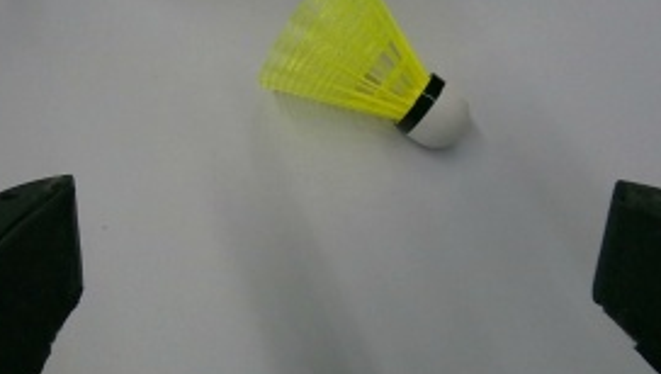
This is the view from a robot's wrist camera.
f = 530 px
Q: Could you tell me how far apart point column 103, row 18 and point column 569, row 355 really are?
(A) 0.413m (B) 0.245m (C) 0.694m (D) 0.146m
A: (B) 0.245m
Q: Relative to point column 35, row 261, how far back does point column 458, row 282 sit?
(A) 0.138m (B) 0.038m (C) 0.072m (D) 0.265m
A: (A) 0.138m
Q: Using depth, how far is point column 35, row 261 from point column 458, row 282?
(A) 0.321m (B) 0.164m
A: (B) 0.164m
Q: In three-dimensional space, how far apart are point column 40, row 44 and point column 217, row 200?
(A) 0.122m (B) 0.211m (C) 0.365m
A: (A) 0.122m
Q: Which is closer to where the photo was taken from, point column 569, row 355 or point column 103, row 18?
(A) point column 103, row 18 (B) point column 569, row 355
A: (B) point column 569, row 355
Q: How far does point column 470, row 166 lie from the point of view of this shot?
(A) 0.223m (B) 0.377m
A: (A) 0.223m
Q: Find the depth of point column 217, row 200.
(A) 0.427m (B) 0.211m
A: (B) 0.211m
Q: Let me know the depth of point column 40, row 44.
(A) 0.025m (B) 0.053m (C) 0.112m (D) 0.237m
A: (D) 0.237m
